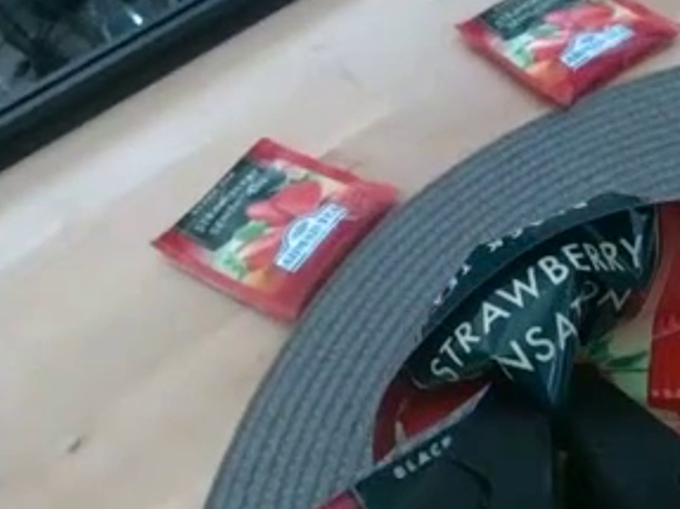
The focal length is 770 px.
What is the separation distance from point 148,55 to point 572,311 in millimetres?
333

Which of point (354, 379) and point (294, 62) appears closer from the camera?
point (354, 379)

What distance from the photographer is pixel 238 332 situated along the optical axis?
0.905ft

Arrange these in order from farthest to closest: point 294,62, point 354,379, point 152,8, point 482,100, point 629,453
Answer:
point 152,8
point 294,62
point 482,100
point 354,379
point 629,453

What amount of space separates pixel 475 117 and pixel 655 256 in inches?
8.39

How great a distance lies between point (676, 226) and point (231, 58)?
315 millimetres

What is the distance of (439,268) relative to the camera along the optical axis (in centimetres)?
26.1

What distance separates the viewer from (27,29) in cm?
167.0

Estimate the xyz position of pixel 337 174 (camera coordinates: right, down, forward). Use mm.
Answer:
(0, -32, 307)

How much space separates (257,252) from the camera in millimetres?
294

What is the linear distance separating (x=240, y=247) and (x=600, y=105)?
0.483 feet

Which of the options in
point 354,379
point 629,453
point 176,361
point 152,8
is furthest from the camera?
point 152,8

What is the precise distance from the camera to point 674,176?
0.823 ft

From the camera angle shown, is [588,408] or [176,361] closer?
[588,408]

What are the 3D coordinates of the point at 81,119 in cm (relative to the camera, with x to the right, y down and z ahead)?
(-12.0, -6.4, 38.6)

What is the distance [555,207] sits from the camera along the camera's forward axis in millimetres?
260

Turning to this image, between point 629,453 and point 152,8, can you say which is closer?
point 629,453

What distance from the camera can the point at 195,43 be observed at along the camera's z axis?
0.39 m

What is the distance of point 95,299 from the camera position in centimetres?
31.0

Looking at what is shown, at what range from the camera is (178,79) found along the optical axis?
388 mm

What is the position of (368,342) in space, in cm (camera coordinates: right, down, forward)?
(1.0, 2.9, 25.4)

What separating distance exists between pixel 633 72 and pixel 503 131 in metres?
0.06

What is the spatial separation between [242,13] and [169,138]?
8.0 cm
